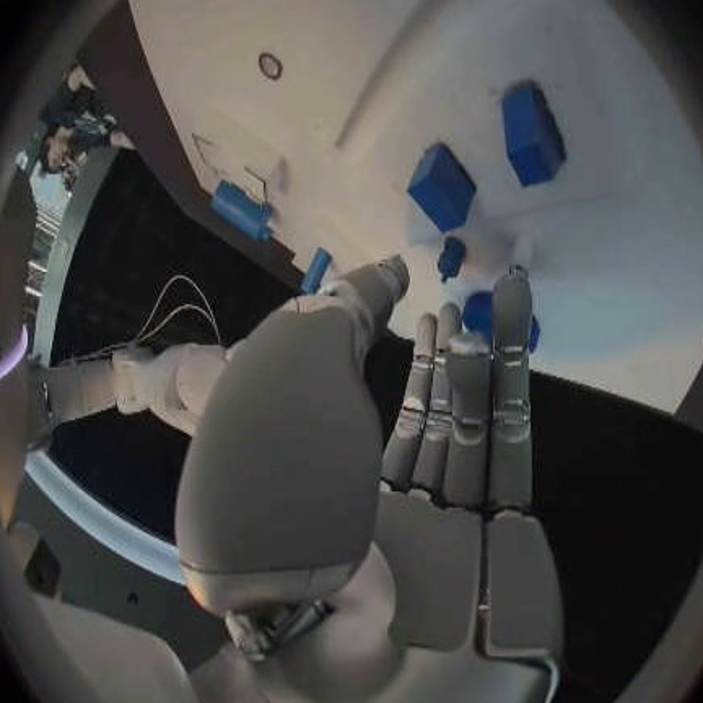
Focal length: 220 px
Now determine: pixel (498, 145) or the small blue peg at pixel (451, 259), which is farther from the camera?
The small blue peg at pixel (451, 259)
Estimate the camera's range to pixel (241, 217).
About 7.5 inches
What's the range from the camera to pixel (480, 246)?
About 3.7 inches
Looking at this photo, what's the depth of pixel (368, 238)?
About 6.2 inches
